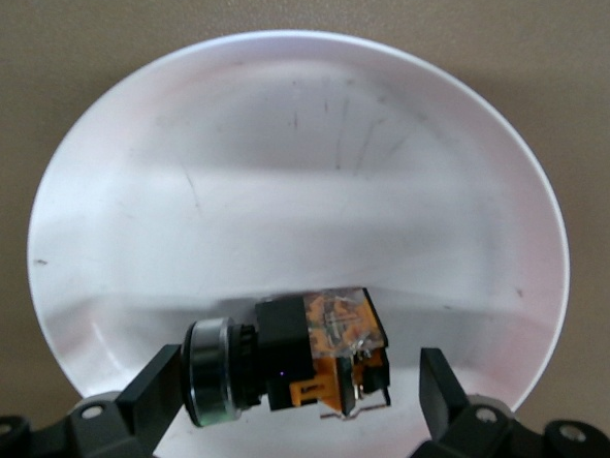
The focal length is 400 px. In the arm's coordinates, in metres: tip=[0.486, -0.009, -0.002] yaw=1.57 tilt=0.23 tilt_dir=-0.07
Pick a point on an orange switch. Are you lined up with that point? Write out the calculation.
Orange switch: at (290, 359)
Going straight down, the gripper lands at: (306, 355)
Gap right in the image ~ -0.002 m
Gap up in the image ~ 0.023 m
Image right, in the arm's axes = (cos(yaw), sin(yaw)) = (cos(1.57), sin(1.57)) = (0.001, 1.000)
Image up, in the arm's axes = (-sin(yaw), cos(yaw)) = (-1.000, 0.001)
Move = gap right * image right + gap up * image up = -0.002 * (0.001, 1.000) + 0.023 * (-1.000, 0.001) = (-0.023, -0.002) m
Goal = tip + move = (0.486, -0.009) + (-0.023, -0.002) = (0.463, -0.011) m
Distance to move = sqrt((-0.023)**2 + (-0.002)**2) = 0.023 m
Lined up (within 0.02 m)? 0.023 >= 0.02, so no
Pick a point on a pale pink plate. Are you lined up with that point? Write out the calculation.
Pale pink plate: at (300, 169)
Going straight down, the gripper lands at: (306, 355)
Gap right in the image ~ 0.001 m
Gap up in the image ~ 0.079 m
Image right, in the arm's axes = (cos(yaw), sin(yaw)) = (cos(1.57), sin(1.57)) = (0.001, 1.000)
Image up, in the arm's axes = (-sin(yaw), cos(yaw)) = (-1.000, 0.001)
Move = gap right * image right + gap up * image up = 0.001 * (0.001, 1.000) + 0.079 * (-1.000, 0.001) = (-0.079, 0.001) m
Goal = tip + move = (0.486, -0.009) + (-0.079, 0.001) = (0.407, -0.008) m
Distance to move = sqrt((-0.079)**2 + 0.001**2) = 0.079 m
Lined up (within 0.02 m)? 0.079 >= 0.02, so no
